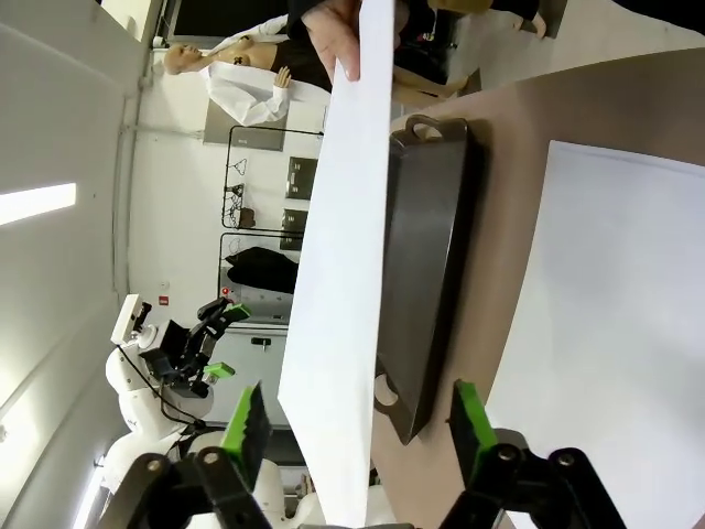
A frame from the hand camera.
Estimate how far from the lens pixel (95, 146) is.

Pixel (95, 146) sits about 282 centimeters away.

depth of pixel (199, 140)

376 centimeters or so.

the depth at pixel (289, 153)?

I'd estimate 396 centimeters.

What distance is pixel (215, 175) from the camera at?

Pixel (215, 175) sits about 389 centimeters away.

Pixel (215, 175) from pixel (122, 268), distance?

Straight line: 141 centimeters.

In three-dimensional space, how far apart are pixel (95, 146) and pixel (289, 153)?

Straight line: 195 centimeters.

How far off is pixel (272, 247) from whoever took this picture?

About 420 centimeters.

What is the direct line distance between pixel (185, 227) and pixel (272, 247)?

Estimated: 98 centimeters.

